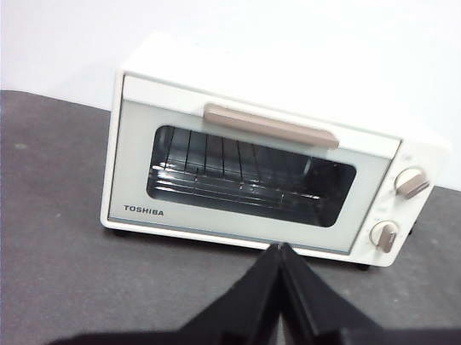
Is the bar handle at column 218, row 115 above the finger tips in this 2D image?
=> Yes.
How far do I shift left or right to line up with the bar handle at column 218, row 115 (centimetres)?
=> From here, 5.7 cm left.
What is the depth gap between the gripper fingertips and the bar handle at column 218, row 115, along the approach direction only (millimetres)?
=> 250 mm along the approach axis.
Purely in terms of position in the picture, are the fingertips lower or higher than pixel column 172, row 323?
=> The fingertips are higher in the picture.
